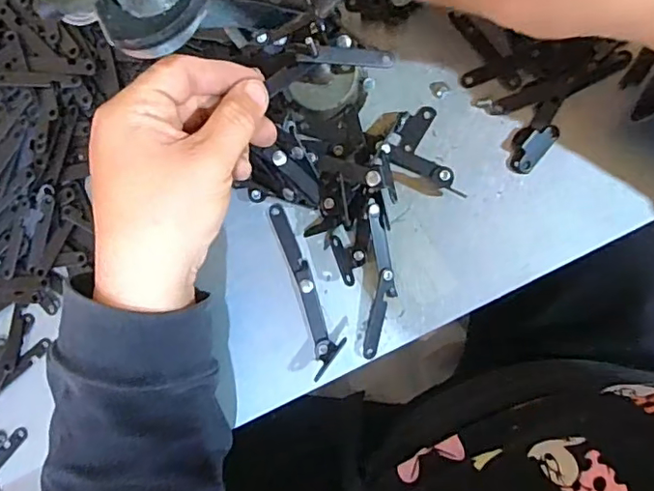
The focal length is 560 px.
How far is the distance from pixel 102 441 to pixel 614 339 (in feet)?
1.322

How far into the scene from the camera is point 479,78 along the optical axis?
31.1 centimetres

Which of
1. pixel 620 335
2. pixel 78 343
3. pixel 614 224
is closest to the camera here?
pixel 78 343

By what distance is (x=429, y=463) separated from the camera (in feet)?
1.296

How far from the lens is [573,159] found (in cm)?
30.7

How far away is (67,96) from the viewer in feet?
1.080

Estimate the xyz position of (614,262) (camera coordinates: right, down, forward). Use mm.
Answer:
(239, 14, 476)

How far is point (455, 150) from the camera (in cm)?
31.3

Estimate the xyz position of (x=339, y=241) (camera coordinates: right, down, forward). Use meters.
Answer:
(0.007, -0.002, 0.313)

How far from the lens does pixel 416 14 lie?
0.312 metres

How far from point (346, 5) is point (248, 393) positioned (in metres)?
0.231

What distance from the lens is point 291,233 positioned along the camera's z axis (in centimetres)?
32.3

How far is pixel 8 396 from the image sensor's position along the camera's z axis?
348 millimetres

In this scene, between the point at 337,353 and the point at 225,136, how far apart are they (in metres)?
0.136

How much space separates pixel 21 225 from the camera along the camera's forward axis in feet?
1.103

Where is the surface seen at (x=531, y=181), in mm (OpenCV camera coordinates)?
(111, -35, 308)

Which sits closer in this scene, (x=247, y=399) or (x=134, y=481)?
(x=134, y=481)

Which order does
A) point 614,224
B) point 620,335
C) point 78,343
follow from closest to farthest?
point 78,343
point 614,224
point 620,335

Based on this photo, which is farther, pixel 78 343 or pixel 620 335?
pixel 620 335

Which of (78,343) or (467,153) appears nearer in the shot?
(78,343)

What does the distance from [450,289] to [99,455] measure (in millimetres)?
197

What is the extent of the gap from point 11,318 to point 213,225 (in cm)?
18.2

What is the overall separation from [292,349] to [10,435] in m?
0.192
